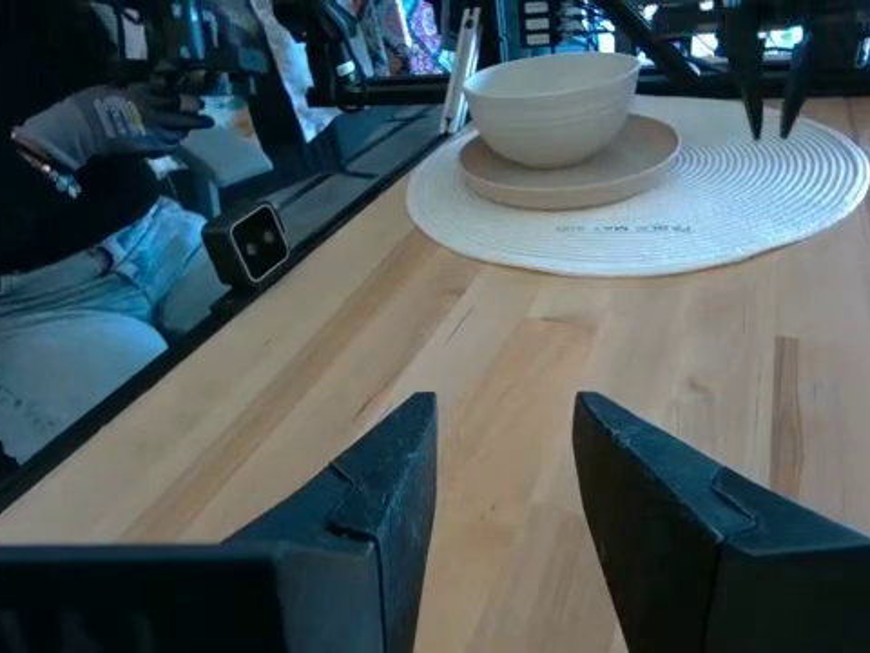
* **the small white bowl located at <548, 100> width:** 12.1 cm
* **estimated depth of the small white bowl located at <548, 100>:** 43.1 cm
